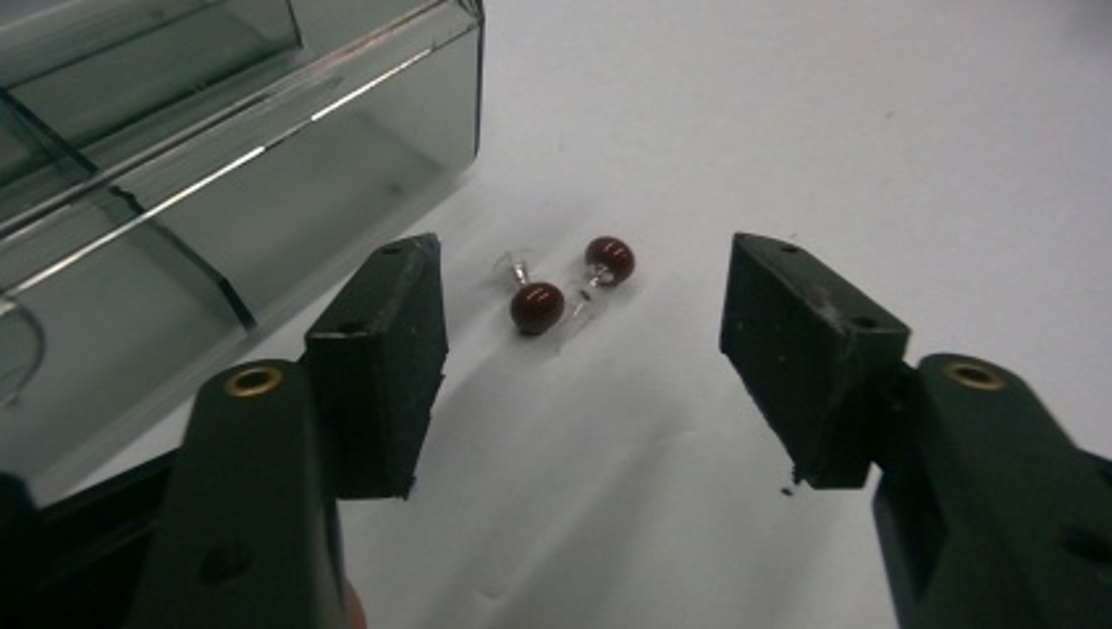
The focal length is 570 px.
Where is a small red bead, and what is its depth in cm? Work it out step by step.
Position in the image: (538, 297)
Edge pixels: (512, 309), (562, 309)
Apparent size = 562 − 512 = 50 px
True size ≈ 1.0 cm
Depth = focal length × true size / apparent size = 570 × 1.0 / 50 = 11.4 cm
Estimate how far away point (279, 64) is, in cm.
15.2
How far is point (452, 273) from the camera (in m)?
0.12
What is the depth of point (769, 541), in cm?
10.3
